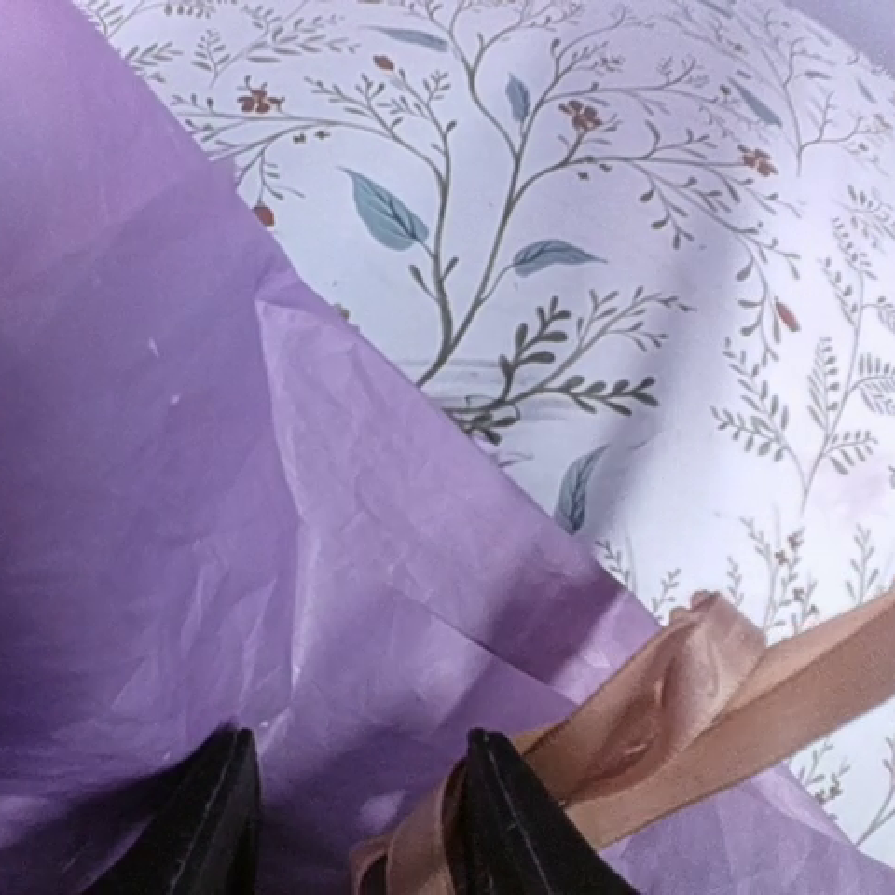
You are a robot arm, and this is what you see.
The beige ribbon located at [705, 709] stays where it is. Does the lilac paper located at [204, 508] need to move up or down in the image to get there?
down
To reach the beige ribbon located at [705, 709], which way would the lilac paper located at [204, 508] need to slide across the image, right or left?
right
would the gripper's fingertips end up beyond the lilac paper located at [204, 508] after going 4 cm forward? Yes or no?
yes
